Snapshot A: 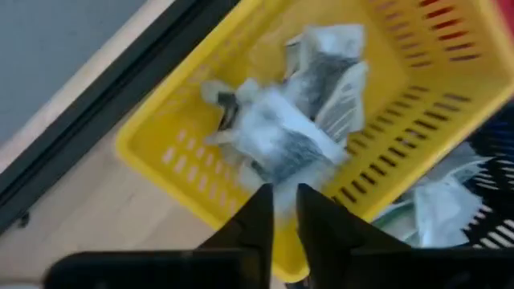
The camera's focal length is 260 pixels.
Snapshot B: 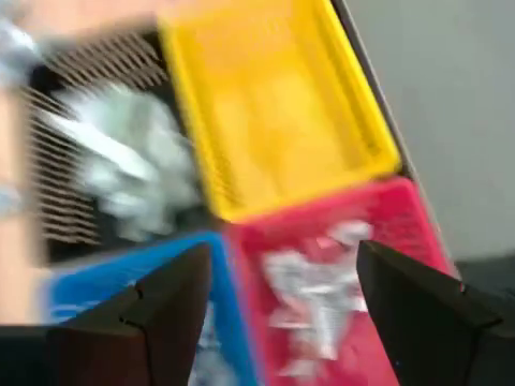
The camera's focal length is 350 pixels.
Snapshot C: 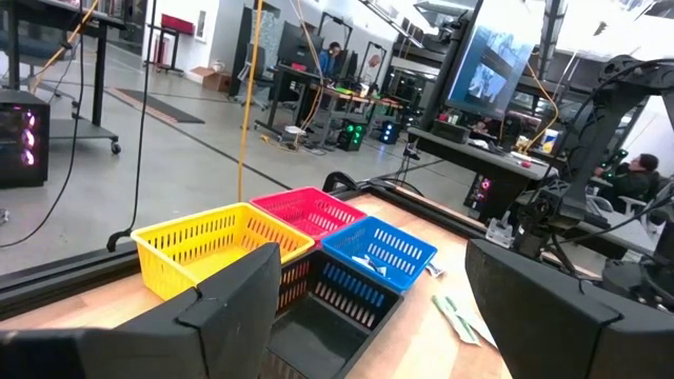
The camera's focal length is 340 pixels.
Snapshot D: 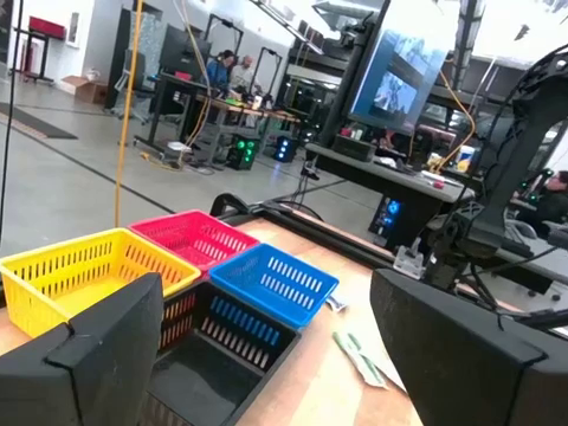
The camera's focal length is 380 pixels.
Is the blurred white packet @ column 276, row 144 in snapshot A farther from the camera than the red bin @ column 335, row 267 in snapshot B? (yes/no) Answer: no
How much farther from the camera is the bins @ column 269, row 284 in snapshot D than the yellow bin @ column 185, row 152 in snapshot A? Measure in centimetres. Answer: 38.0
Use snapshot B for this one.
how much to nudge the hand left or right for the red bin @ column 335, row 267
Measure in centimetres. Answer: 4.8 to the right
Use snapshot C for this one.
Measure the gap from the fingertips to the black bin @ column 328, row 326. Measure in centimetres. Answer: 27.3
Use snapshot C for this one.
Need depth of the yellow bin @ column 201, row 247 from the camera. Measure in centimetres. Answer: 37.3
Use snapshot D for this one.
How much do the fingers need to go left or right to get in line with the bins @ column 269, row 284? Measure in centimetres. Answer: 4.2 to the right
